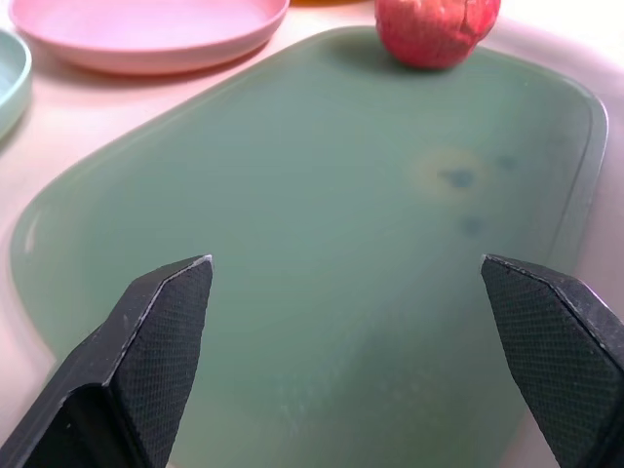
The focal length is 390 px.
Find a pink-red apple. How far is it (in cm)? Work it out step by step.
Location: (425, 33)
Endpoints: (379, 34), (487, 34)
Span in the image = 487 - 379 = 108 px
Actual span: about 6.6 cm
Distance from the camera = focal length * actual span / span in the image = 390 * 6.6 / 108 = 23.8 cm
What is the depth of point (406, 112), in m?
0.225
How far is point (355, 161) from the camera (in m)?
0.194
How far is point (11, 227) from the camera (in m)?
0.161
